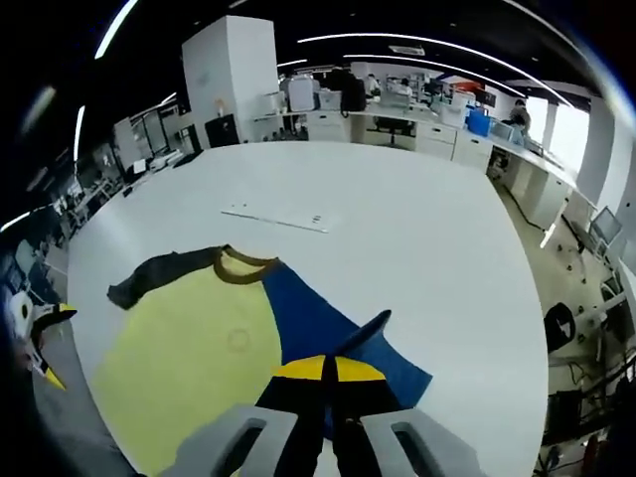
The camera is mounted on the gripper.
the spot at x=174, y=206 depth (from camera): 55.9 cm
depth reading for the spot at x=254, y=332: 25.6 cm
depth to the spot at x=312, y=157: 70.3 cm
